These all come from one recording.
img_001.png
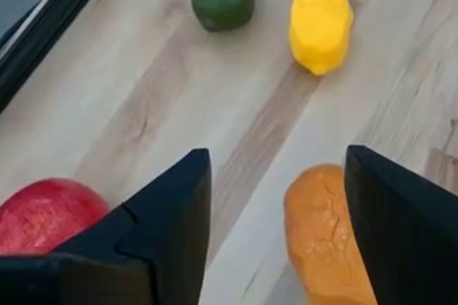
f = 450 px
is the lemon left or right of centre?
right
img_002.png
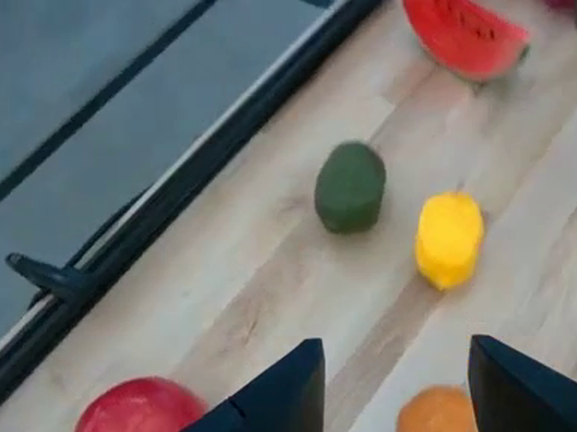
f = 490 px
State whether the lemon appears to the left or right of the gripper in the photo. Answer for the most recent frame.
right
